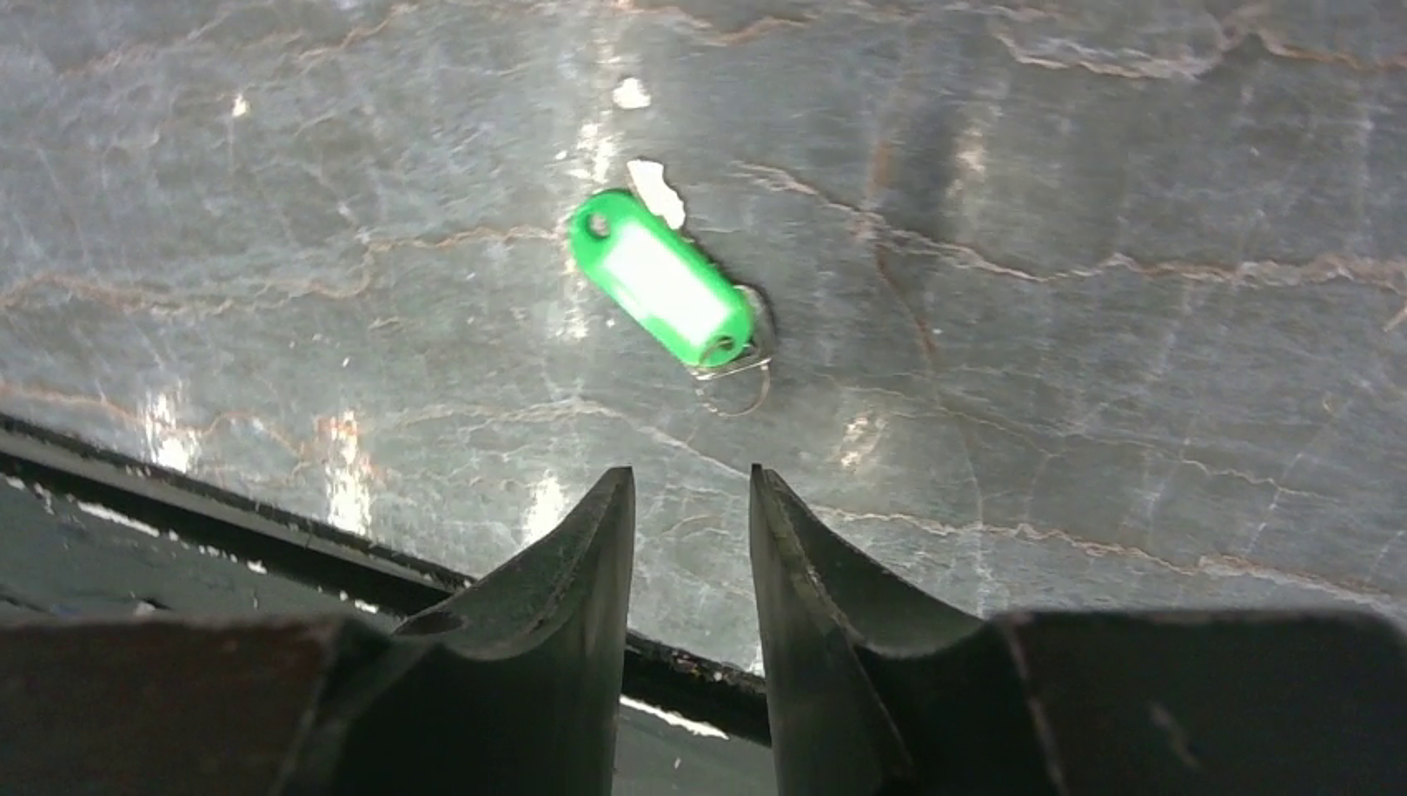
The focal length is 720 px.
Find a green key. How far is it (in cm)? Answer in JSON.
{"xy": [661, 281], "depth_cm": 16.1}
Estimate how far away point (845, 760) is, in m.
0.06
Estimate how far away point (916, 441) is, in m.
0.17
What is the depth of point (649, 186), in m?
0.16
